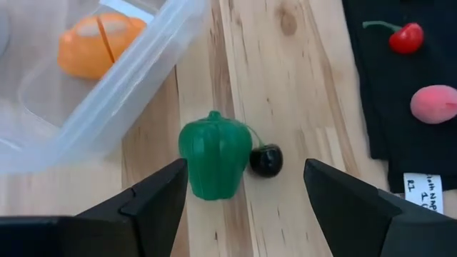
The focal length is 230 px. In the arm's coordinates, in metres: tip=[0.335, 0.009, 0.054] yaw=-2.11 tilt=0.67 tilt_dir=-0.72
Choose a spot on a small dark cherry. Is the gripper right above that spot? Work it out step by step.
Small dark cherry: at (265, 160)
Spot straight below the gripper: (236, 179)
Gap right in the image: about 0.023 m
Gap up in the image: about 0.015 m
Image right, in the arm's axes = (cos(yaw), sin(yaw)) = (cos(-2.11), sin(-2.11)) = (-0.513, -0.858)
Image up, in the arm's axes = (-sin(yaw), cos(yaw)) = (0.858, -0.513)
Move = gap right * image right + gap up * image up = 0.023 * (-0.513, -0.858) + 0.015 * (0.858, -0.513) = (0.001, -0.027) m
Goal = tip + move = (0.335, 0.009) + (0.001, -0.027) = (0.336, -0.018) m
Distance to move = sqrt(0.001^2 + (-0.027)^2) = 0.027 m
Lined up (within 0.02 m)? 0.027 >= 0.02, so no
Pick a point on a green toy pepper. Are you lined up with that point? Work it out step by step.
Green toy pepper: at (215, 163)
Spot straight below the gripper: (236, 179)
Gap right in the image: about -0.015 m
Gap up in the image: about 0.009 m
Image right, in the arm's axes = (cos(yaw), sin(yaw)) = (cos(-2.11), sin(-2.11)) = (-0.513, -0.858)
Image up, in the arm's axes = (-sin(yaw), cos(yaw)) = (0.858, -0.513)
Move = gap right * image right + gap up * image up = -0.015 * (-0.513, -0.858) + 0.009 * (0.858, -0.513) = (0.015, 0.008) m
Goal = tip + move = (0.335, 0.009) + (0.015, 0.008) = (0.350, 0.017) m
Distance to move = sqrt(0.015^2 + 0.008^2) = 0.017 m
Lined up (within 0.02 m)? 0.017 < 0.02, so yes
